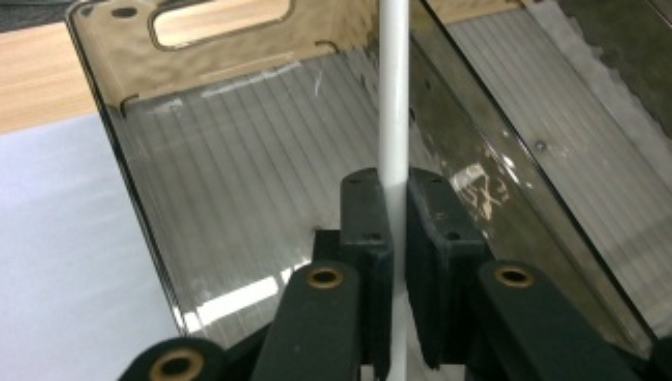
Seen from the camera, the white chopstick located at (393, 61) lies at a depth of 10 cm.
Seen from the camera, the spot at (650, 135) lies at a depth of 31 cm.
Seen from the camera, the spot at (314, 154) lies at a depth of 28 cm.
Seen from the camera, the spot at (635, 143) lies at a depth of 32 cm.
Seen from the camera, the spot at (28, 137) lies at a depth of 26 cm.
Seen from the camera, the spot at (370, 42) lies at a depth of 28 cm.
